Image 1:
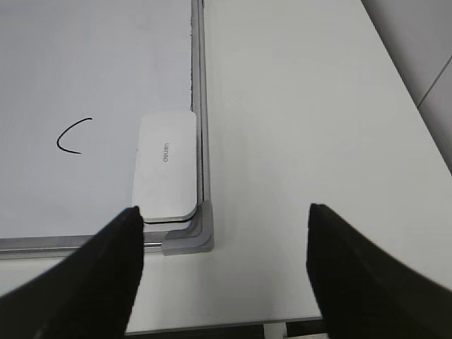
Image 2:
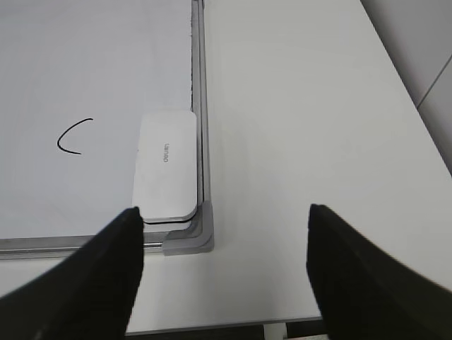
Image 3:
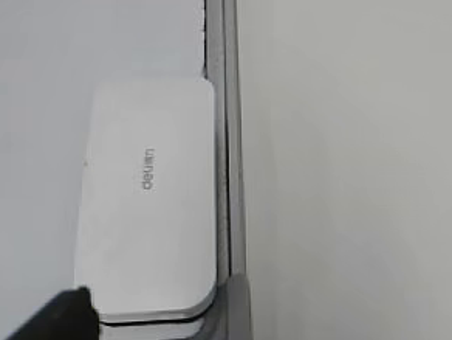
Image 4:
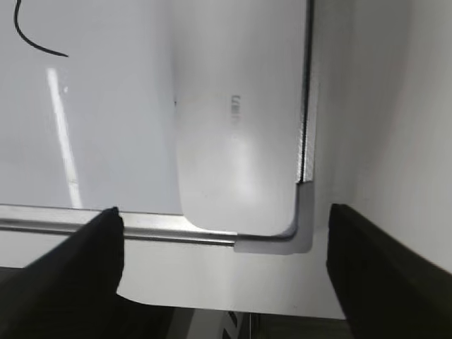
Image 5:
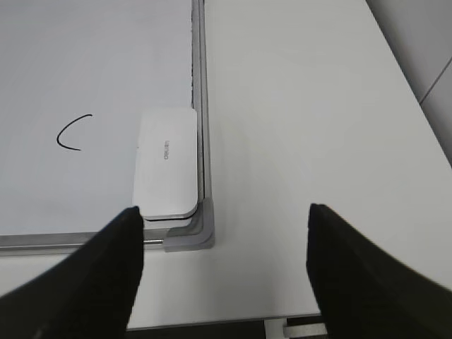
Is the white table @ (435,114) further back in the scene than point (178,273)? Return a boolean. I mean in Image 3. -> true
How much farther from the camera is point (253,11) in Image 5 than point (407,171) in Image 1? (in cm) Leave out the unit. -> 15.6
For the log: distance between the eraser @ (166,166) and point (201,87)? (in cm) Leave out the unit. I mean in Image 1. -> 14.8
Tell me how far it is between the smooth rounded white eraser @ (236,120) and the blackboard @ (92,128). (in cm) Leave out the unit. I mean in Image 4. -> 10.0
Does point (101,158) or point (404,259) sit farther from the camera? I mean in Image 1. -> point (101,158)
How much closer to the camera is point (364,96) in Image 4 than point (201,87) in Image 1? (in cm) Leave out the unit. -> 25.2
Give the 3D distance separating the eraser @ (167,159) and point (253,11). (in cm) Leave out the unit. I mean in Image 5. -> 32.2
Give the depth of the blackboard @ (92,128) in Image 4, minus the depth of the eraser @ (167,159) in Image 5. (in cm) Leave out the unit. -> -12.7
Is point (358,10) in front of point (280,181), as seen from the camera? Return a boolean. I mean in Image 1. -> false
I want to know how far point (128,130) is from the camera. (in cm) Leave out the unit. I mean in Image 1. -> 40.6
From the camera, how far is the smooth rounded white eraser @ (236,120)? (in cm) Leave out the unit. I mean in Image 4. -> 16.9
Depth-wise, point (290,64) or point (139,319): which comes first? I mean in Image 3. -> point (139,319)
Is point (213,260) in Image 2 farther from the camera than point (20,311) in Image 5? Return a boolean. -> true
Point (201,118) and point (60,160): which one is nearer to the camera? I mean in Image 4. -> point (201,118)
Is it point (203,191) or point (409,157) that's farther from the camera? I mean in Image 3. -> point (409,157)
